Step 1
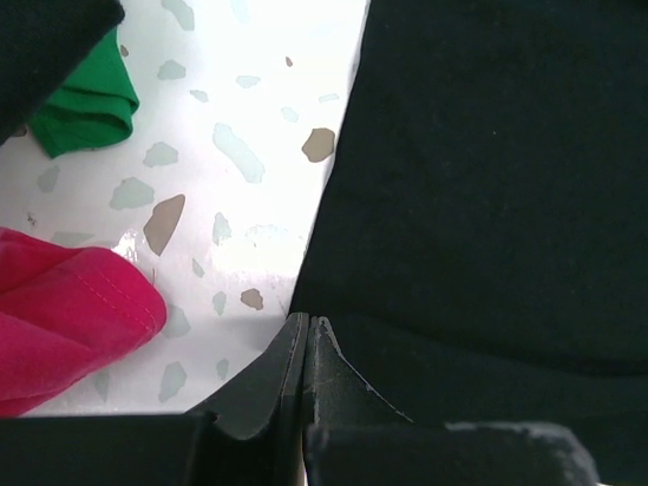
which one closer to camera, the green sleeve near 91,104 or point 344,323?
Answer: green sleeve near 91,104
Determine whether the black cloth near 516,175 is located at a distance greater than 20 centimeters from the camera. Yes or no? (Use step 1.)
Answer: Yes
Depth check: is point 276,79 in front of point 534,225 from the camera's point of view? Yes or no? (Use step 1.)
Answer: Yes
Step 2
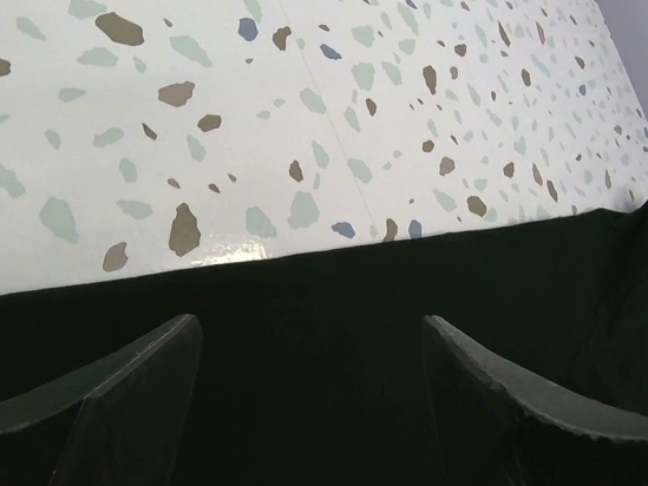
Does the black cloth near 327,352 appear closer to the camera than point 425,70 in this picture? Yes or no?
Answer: Yes
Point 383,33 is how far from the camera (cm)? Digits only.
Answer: 32.7
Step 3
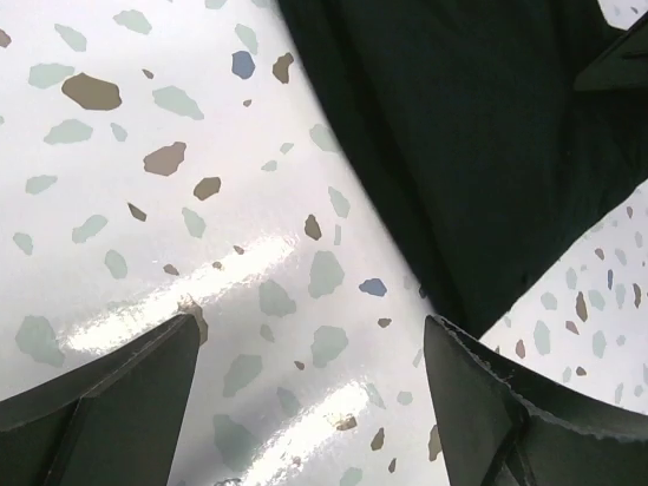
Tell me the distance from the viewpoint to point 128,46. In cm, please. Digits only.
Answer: 20.0
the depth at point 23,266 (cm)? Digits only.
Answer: 16.2
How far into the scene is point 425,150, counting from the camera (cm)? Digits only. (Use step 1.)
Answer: 23.7
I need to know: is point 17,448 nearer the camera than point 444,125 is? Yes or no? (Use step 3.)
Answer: Yes
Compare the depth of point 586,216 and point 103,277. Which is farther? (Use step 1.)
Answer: point 586,216
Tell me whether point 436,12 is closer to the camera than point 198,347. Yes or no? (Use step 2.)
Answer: No
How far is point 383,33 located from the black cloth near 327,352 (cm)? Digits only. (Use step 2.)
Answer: 22.8
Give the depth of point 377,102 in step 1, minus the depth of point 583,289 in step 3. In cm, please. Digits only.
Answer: -7.9
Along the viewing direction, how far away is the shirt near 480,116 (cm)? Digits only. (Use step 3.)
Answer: 28.0
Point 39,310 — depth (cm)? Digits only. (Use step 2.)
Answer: 17.4
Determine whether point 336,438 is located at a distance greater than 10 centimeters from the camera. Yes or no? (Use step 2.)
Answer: Yes
